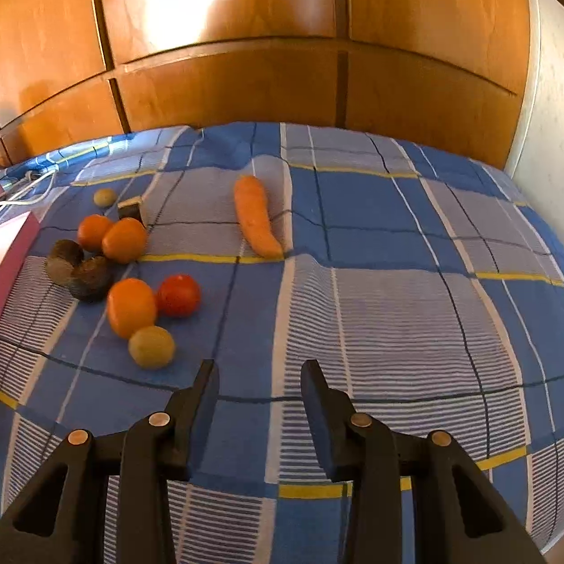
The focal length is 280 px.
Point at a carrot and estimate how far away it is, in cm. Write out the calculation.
Position in the image: (255, 217)
Endpoints: (238, 224), (269, 214)
Size in the image = √((269 - 238)² + (224 - 214)²) = 33 px
Real size ≈ 2.8 cm
Depth = focal length · real size / size in the image = 280 · 2.8 / 33 = 23.8 cm
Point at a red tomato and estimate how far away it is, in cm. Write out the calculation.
Position in the image: (178, 295)
Endpoints: (178, 274), (178, 318)
Size in the image = 318 - 274 = 44 px
Real size ≈ 2.9 cm
Depth = focal length · real size / size in the image = 280 · 2.9 / 44 = 18.5 cm
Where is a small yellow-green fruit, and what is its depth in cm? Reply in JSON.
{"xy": [152, 346], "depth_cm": 14.8}
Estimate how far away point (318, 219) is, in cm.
24.3
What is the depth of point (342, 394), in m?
0.089
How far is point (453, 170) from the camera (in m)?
0.305
